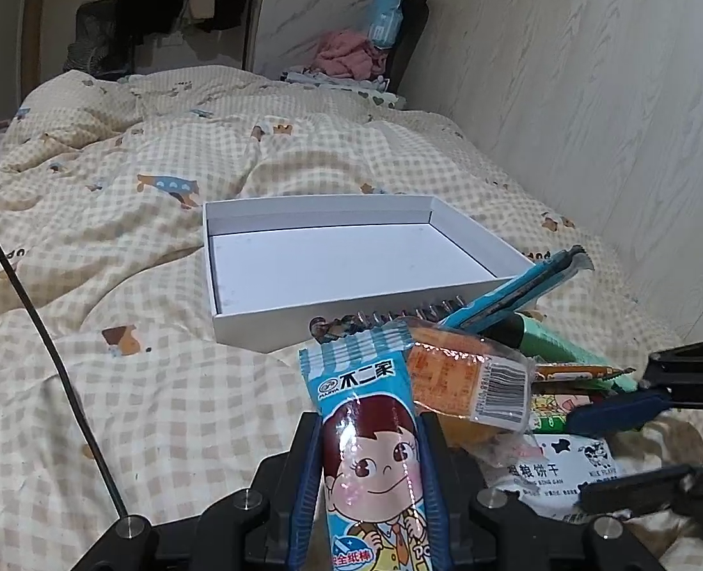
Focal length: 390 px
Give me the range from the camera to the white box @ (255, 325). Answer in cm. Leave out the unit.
22.5
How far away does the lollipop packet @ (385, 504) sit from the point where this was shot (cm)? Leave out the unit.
9.1
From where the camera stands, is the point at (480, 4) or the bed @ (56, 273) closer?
bed @ (56, 273)
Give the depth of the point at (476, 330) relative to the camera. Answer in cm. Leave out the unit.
20.7
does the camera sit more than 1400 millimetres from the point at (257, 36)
yep
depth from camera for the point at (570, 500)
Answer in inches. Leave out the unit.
5.3
